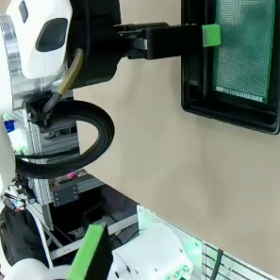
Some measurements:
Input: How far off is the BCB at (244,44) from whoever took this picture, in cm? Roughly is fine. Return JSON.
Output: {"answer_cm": 34}
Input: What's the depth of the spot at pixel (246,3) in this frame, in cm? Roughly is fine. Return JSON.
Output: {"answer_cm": 33}
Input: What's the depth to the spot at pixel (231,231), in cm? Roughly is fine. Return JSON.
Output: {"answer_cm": 43}
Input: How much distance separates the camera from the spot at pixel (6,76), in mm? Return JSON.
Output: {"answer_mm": 247}
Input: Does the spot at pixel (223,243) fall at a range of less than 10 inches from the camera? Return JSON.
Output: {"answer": false}
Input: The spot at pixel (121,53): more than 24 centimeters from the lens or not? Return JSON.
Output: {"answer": true}
